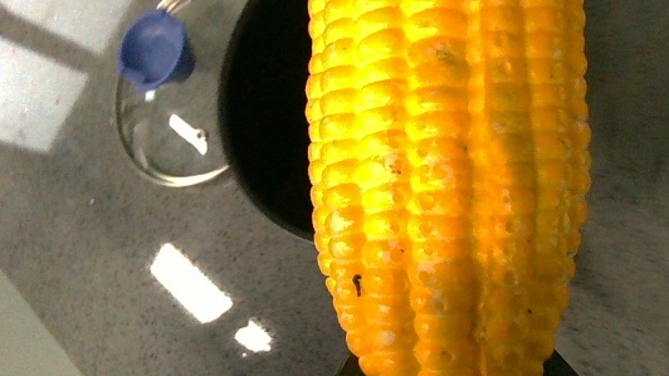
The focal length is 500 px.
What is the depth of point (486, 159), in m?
0.07
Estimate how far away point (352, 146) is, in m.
0.08
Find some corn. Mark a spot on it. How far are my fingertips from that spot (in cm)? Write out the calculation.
Where the fingertips would meet: pixel (442, 317), depth ~ 10.0 cm
Corn: pixel (448, 110), depth ~ 7.1 cm
Ahead = object depth - fingertip depth = 7.1 - 10.0 = -2.9 cm
Right of the fingertips ~ -0.1 cm
Down from the fingertips ~ -3.6 cm
Total distance = sqrt(ahead**2 + right**2 + down**2) = sqrt((-2.9)**2 + (-0.1)**2 + (-3.6)**2) = 4.6 cm
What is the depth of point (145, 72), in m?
0.33
